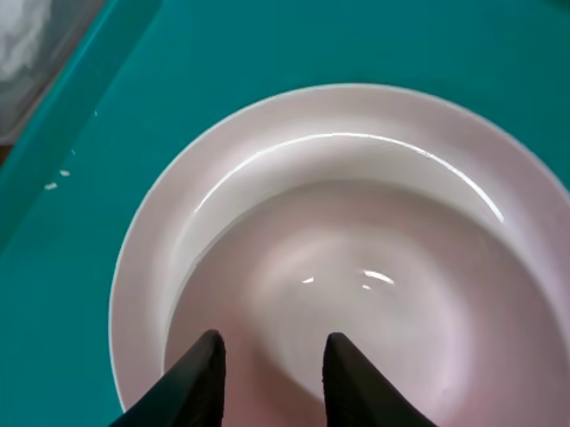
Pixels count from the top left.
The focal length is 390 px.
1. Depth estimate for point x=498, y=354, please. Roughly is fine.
approximately 6 inches
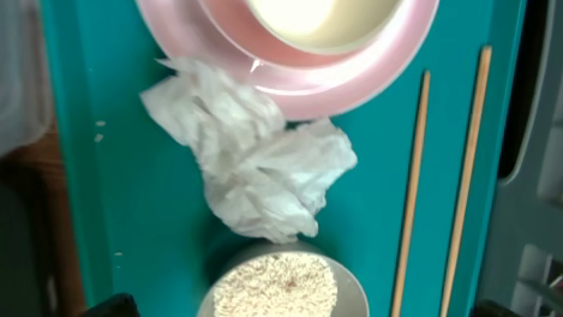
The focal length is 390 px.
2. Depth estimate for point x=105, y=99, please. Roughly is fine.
approximately 10 inches
